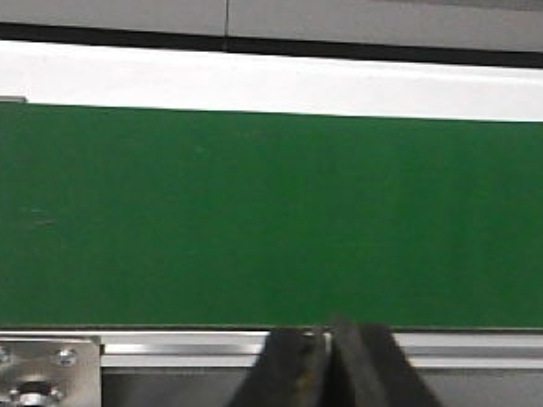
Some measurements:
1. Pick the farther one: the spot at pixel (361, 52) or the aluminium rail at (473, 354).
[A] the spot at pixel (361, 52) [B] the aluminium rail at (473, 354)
A
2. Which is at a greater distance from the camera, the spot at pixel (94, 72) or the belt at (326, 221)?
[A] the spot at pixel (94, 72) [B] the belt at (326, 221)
A
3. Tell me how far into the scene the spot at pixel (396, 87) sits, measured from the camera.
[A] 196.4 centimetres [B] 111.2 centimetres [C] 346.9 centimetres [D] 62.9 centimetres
D
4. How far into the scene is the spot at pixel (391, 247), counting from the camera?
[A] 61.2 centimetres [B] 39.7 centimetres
B
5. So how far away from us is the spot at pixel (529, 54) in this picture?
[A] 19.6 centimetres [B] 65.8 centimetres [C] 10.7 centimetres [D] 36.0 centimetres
B
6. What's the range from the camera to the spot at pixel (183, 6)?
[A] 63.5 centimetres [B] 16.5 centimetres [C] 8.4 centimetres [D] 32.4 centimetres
A
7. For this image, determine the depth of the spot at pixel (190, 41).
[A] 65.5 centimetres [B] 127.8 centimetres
A
